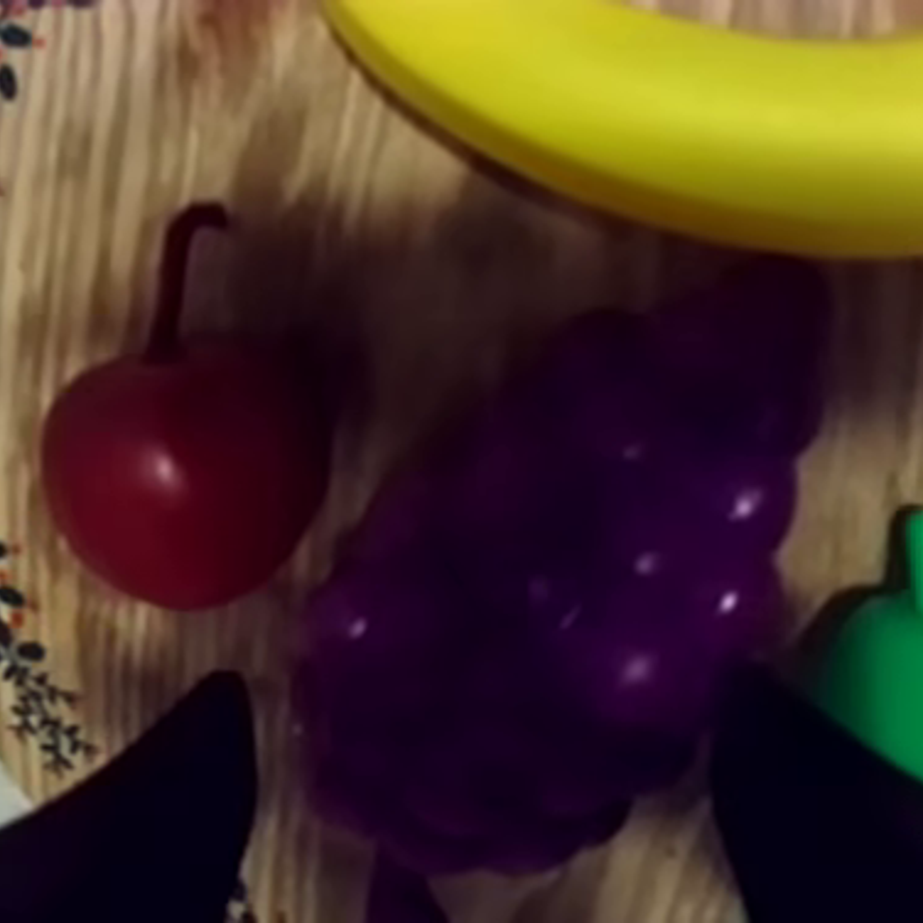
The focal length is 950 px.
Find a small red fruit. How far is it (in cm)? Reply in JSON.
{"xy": [185, 440], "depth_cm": 14.7}
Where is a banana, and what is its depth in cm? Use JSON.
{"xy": [902, 146], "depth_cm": 12.9}
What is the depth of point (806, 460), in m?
0.172
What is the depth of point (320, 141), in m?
0.172
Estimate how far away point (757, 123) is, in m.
0.133
